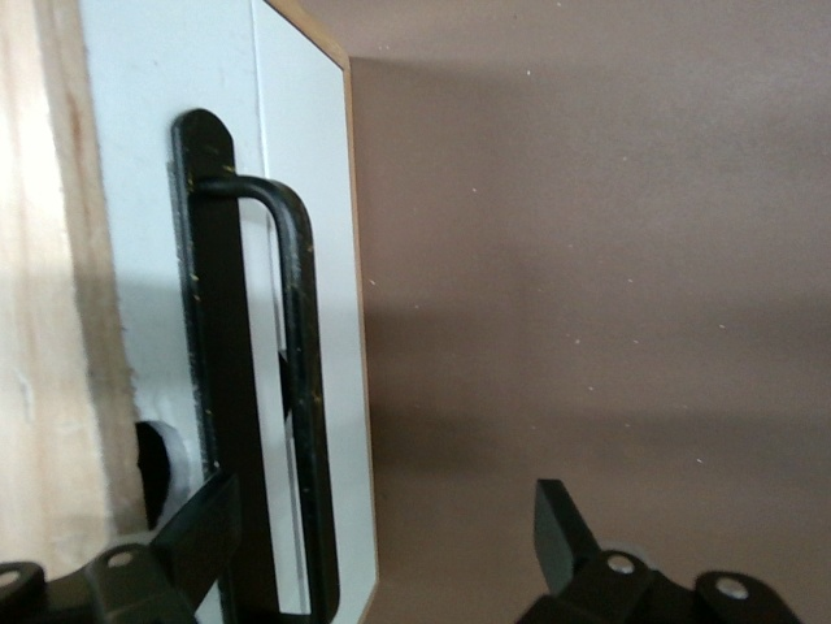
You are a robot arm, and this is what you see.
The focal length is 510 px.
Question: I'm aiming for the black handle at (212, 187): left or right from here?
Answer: Left.

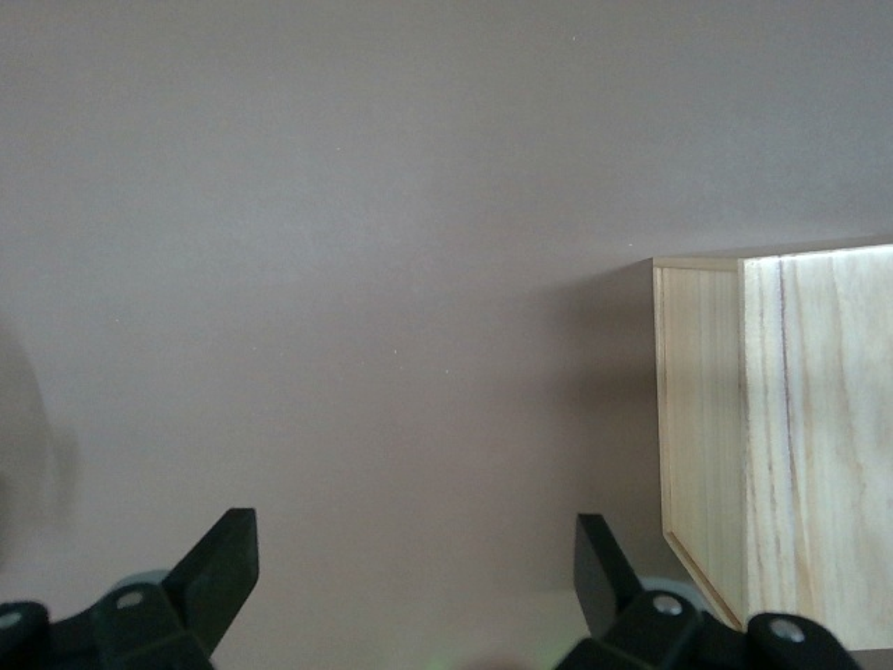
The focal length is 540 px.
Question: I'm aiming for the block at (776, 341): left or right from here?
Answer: Right.

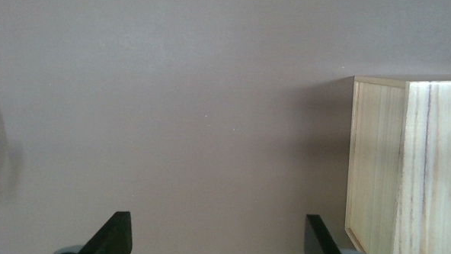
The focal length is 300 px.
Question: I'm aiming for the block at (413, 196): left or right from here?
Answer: Right.

